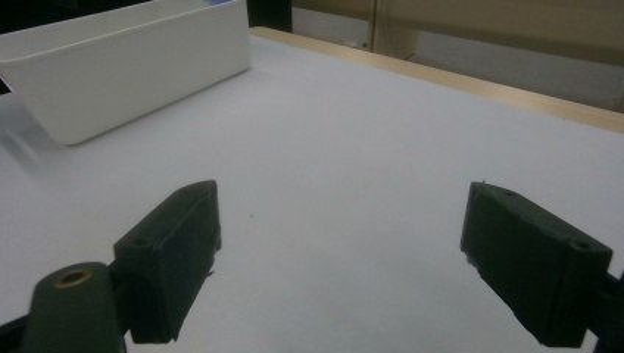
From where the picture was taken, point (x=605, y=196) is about 244 millimetres away.
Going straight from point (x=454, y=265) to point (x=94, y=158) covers 332 millimetres.
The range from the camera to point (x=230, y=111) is 371 millimetres.
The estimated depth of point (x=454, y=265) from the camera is 209 millimetres.
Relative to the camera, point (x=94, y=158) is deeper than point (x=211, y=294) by 112 millimetres.
